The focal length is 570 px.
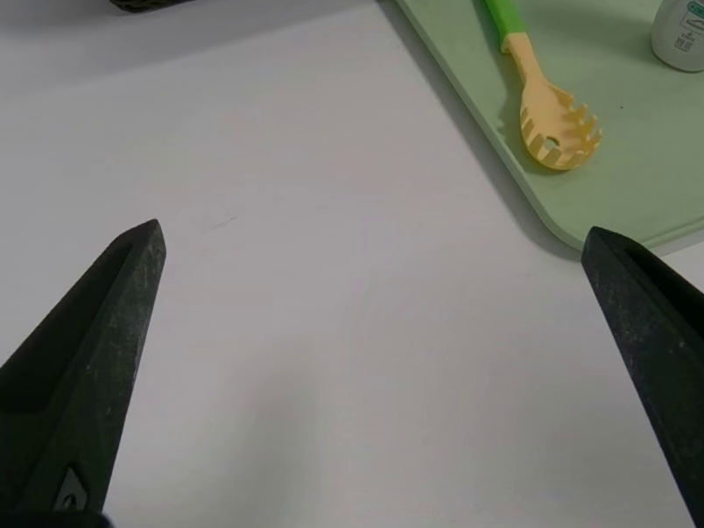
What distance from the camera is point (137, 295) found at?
10.5 centimetres

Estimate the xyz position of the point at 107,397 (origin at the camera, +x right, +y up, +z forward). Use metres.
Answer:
(-0.039, -0.021, 0.088)

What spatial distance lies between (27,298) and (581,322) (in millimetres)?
260

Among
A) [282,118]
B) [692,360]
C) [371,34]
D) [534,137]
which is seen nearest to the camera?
[692,360]

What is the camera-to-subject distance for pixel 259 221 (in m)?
0.285

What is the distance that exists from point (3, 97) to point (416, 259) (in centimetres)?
25.8

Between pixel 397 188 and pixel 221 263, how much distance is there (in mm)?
99

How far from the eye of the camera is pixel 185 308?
0.262 m

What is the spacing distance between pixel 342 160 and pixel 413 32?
0.112 metres

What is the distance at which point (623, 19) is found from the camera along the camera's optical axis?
0.363 m

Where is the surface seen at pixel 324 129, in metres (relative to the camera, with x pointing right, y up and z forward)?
(-0.016, 0.075, 0.315)

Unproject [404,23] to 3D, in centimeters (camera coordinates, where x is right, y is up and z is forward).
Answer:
(3.3, 15.4, 36.0)

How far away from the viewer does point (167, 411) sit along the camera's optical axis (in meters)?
0.239

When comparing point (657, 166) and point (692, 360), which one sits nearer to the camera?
point (692, 360)

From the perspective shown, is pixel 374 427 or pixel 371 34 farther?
pixel 371 34

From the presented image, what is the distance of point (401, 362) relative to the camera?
0.253m

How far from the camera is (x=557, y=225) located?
0.276 metres

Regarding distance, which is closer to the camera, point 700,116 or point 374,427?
point 374,427

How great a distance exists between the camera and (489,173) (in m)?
0.304

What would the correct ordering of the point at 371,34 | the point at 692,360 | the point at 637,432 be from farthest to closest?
the point at 371,34
the point at 637,432
the point at 692,360

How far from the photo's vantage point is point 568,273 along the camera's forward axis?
0.277 metres

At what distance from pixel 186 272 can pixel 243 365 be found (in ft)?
0.184

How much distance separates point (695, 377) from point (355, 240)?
204 mm
